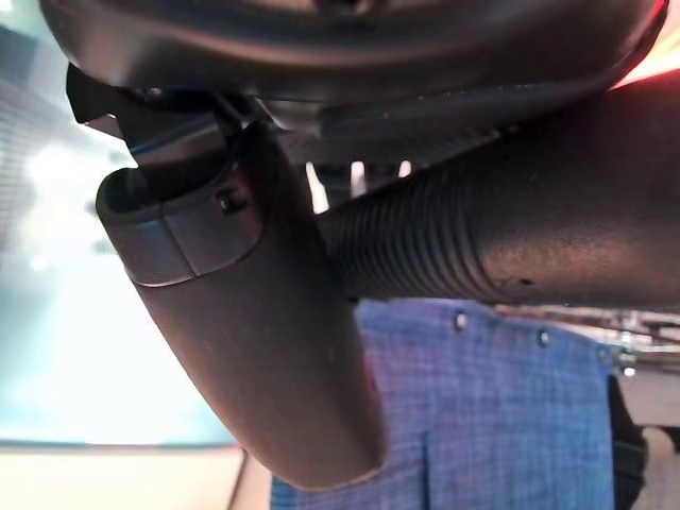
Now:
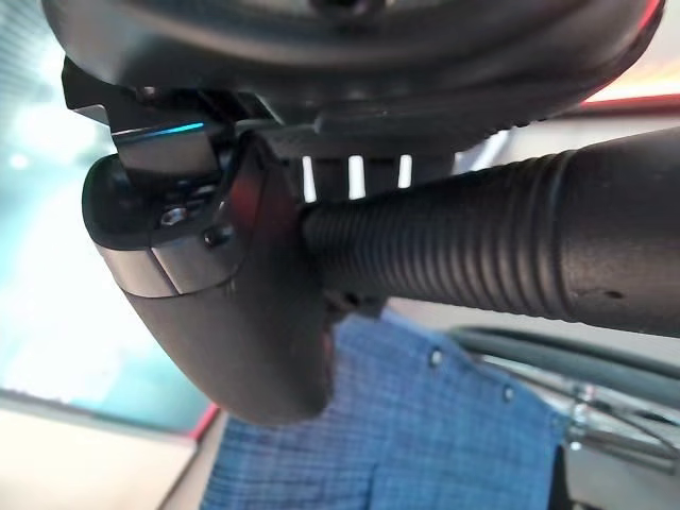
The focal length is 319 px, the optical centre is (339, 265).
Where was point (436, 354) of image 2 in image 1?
[460, 317]
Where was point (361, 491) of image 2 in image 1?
[416, 459]
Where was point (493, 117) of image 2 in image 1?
on the gripper
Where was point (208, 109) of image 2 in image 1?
on the gripper
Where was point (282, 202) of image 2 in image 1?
moved
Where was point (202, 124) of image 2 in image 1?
moved
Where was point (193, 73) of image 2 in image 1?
on the gripper
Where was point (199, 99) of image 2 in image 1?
on the gripper
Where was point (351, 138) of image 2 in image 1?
on the gripper
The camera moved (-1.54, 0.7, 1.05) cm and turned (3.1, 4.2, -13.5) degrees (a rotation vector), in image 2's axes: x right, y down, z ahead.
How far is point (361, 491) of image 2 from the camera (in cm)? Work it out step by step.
Same point in image 1: (416, 459)
Lens distortion: small
Without the rotation = (416, 459) rotated by (-3.1, -4.2, 13.5) degrees = (344, 492)
Parallax in x = 344 - 361 = -17 px
Pixels from centre = 344 - 339 = 5 px
Depth = (focal length · move right - pixels from centre · move ahead) / parallax = (319 · (-1.54) - 5 · 1.05) / (-17) = (-491.26 - 5.25) / (-17) = -496.51 / (-17) = 29.2 cm
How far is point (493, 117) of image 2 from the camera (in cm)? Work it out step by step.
Same point in image 1: it moves with the camera, so can't triangulate
Estimated depth ≈ 5.5 cm
